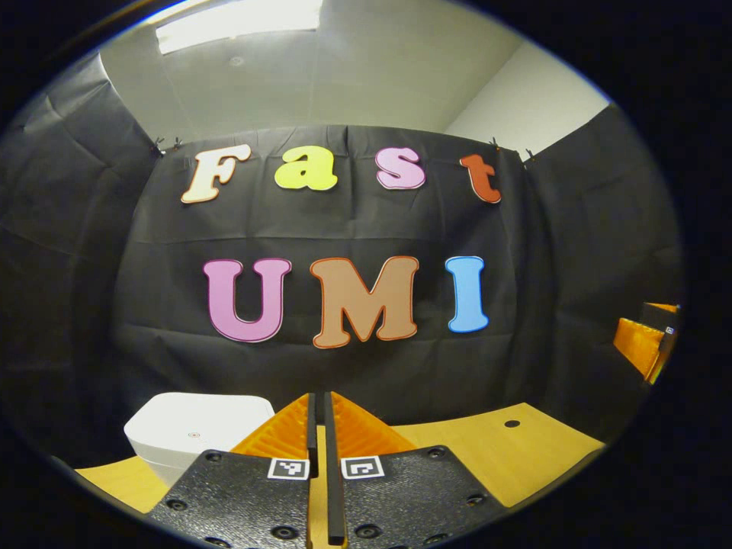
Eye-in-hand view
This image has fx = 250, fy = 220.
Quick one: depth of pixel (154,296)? around 607mm
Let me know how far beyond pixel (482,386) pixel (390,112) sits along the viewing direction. around 947mm
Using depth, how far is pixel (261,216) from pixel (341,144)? around 468mm
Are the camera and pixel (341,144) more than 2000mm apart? nope
